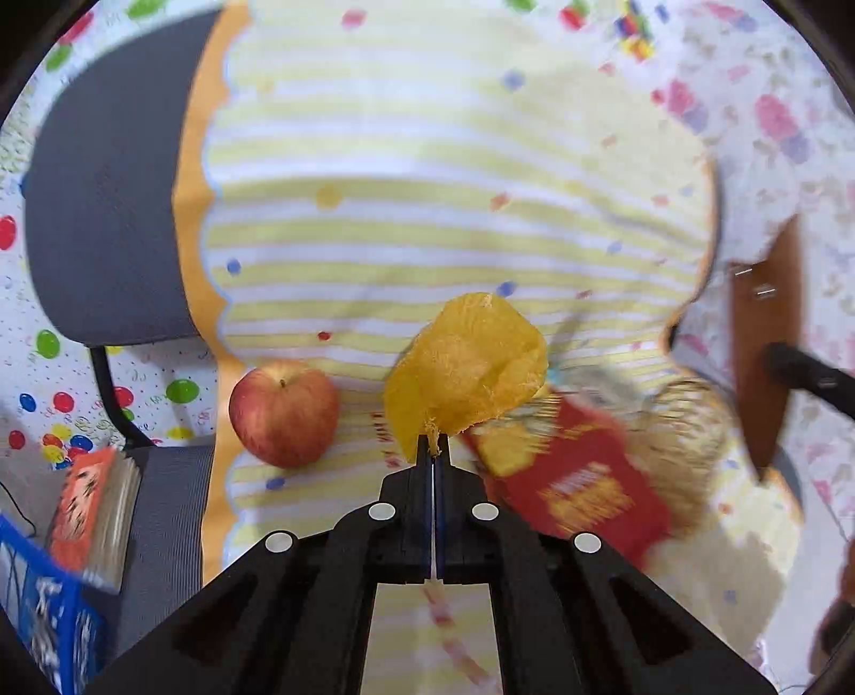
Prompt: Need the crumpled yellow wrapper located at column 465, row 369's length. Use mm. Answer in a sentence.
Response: The longest side of the crumpled yellow wrapper located at column 465, row 369 is approximately 74 mm.

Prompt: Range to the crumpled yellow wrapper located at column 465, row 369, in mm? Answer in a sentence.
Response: The depth of the crumpled yellow wrapper located at column 465, row 369 is 132 mm.

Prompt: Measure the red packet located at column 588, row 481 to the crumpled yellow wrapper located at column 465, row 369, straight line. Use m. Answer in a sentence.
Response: The distance separating the red packet located at column 588, row 481 and the crumpled yellow wrapper located at column 465, row 369 is roughly 0.109 m.

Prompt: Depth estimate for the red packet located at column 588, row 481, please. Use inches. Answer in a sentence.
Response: In camera coordinates, the red packet located at column 588, row 481 has a depth of 6.6 in.

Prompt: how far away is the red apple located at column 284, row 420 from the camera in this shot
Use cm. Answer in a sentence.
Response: The distance from the camera to the red apple located at column 284, row 420 is 18.5 cm.

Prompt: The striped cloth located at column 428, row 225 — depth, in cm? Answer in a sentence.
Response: Measured from the camera, the striped cloth located at column 428, row 225 is 19.3 cm away.

